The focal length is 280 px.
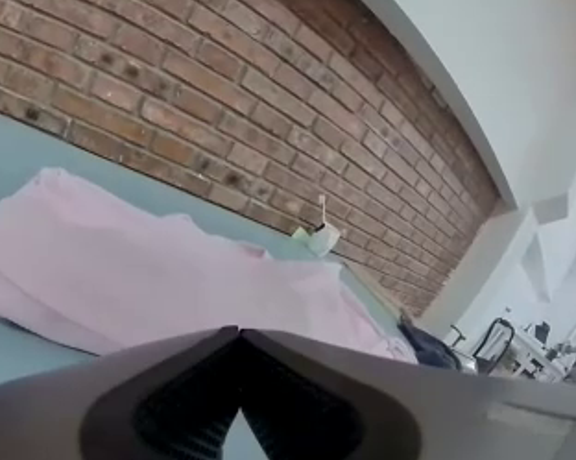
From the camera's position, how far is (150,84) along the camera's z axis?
19.76 inches

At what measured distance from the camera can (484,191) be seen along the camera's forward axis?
1395 mm

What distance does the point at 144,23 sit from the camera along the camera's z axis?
434 millimetres

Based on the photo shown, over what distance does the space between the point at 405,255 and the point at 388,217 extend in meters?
0.295

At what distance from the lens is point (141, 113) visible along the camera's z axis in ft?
1.713

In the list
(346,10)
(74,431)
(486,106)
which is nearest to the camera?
(74,431)

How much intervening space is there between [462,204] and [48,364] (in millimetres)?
1588

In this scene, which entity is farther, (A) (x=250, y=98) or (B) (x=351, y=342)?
(A) (x=250, y=98)

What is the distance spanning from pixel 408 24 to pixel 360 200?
556 millimetres

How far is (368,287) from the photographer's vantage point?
0.870m

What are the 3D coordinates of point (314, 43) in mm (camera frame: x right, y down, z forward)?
(85, -475, 628)

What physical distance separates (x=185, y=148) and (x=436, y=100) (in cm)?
89.8

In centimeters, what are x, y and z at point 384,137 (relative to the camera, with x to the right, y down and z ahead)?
(32.6, -29.6, 88.2)

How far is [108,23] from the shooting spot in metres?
0.398

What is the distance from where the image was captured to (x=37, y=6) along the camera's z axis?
0.307m

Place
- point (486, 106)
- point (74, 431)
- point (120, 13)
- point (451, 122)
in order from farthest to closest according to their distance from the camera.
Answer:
point (451, 122) → point (486, 106) → point (120, 13) → point (74, 431)

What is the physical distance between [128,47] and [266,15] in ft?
1.084

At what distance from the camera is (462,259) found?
1.624 m

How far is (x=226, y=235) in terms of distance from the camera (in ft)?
1.894

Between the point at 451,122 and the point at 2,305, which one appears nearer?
the point at 2,305

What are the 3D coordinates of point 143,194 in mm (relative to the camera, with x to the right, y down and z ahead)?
(-288, -67, 501)

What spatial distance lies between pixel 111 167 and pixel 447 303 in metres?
1.834

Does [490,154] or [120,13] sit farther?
[490,154]
